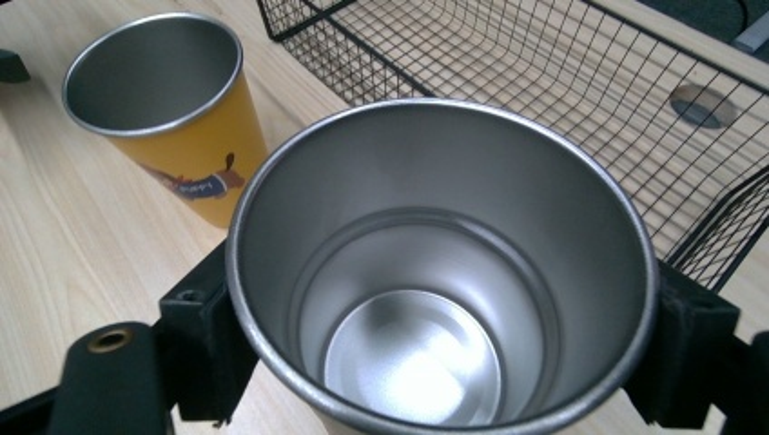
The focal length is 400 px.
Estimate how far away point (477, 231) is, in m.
0.118
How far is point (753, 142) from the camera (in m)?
0.297
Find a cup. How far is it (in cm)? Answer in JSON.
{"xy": [156, 89], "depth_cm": 23.4}
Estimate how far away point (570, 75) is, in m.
0.337
